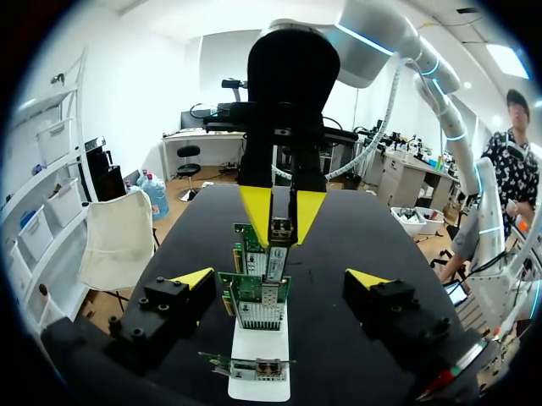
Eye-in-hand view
Distance from camera: which is greater, the little module at column 283, row 229 or the spot at pixel column 303, row 286?
Answer: The spot at pixel column 303, row 286.
Along the viewing direction, how far away is the spot at pixel column 332, row 347? Measure in cm. No need to be exact.
Answer: 20 centimetres.
Which is farther from the spot the photo was taken from, the spot at pixel column 342, row 108 or the spot at pixel column 378, row 121?
Answer: The spot at pixel column 342, row 108.
The spot at pixel column 417, row 129 further away than the spot at pixel column 349, row 346? Yes or no?
Answer: Yes.
depth of the spot at pixel column 169, row 253
Measure in cm. No need to be exact.
Answer: 34 centimetres.
